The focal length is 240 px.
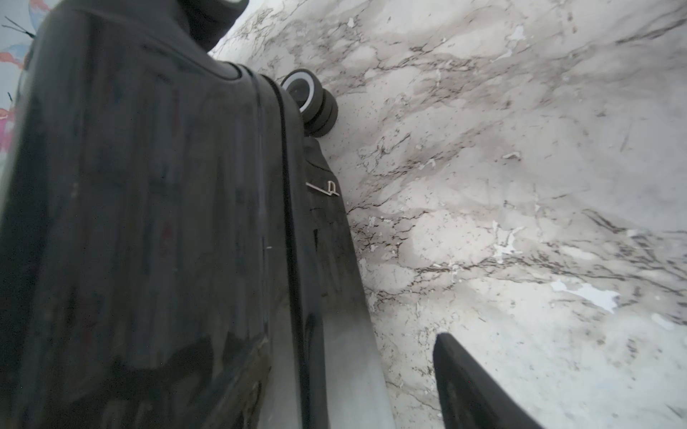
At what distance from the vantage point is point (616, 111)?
15.8 cm

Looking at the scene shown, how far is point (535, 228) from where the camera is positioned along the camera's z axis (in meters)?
0.176

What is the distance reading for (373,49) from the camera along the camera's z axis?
26.3 cm

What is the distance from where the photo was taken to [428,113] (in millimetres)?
225

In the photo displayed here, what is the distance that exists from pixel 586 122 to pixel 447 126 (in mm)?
92

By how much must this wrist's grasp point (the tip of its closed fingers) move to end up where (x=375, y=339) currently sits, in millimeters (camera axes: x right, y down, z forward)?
(29, 63, 135)

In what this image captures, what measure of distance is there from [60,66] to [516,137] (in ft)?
0.854

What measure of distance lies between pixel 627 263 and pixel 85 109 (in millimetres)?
293

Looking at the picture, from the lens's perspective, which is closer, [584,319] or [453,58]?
[584,319]

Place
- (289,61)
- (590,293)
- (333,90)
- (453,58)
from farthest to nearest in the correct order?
(289,61), (333,90), (453,58), (590,293)

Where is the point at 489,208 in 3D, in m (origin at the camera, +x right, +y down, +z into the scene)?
(0.116, -0.004, 0.193)

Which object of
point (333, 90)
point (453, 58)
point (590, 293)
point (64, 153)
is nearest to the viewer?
point (64, 153)

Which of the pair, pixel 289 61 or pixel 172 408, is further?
pixel 289 61

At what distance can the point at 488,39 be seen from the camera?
203mm

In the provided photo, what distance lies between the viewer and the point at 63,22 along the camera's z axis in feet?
0.308

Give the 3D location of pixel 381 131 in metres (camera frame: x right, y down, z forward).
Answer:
(0.039, -0.079, 0.250)

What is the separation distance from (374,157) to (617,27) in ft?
0.618

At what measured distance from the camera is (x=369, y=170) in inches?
10.03

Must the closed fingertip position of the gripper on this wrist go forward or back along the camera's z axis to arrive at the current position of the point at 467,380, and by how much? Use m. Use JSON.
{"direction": "back", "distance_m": 0.022}

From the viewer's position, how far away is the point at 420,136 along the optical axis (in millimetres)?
228

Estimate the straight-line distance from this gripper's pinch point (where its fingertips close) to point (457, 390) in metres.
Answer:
0.041

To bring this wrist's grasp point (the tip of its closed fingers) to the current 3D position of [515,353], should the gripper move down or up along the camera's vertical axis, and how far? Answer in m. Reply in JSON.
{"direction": "down", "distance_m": 0.046}

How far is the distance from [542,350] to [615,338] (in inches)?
1.57

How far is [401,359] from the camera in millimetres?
221

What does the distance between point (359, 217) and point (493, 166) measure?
12.8 cm

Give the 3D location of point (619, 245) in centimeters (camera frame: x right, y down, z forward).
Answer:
(17.6, 1.9, 15.3)

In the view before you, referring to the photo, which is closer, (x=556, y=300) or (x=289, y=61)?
(x=556, y=300)
